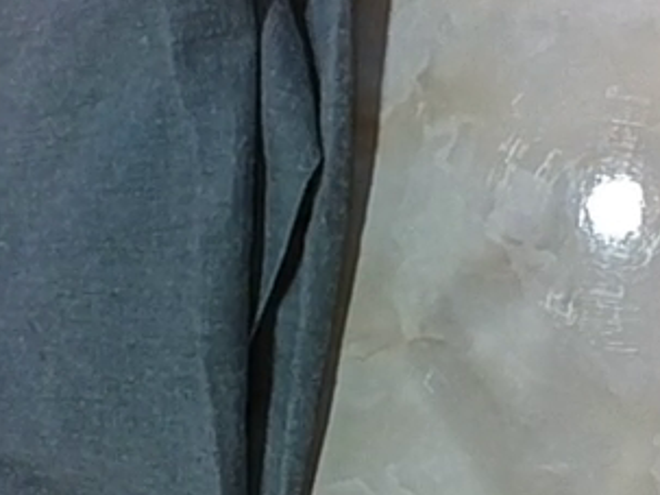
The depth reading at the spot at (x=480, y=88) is 16.2 centimeters.
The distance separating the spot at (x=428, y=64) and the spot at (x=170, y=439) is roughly 10.7 centimeters.
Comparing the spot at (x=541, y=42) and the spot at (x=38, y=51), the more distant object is the spot at (x=38, y=51).
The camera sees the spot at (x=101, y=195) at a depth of 18.3 centimeters.
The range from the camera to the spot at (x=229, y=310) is 16.1 centimeters.
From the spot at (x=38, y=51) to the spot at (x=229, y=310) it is 9.4 centimeters.
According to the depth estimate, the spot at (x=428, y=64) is 16.9 centimeters from the camera.
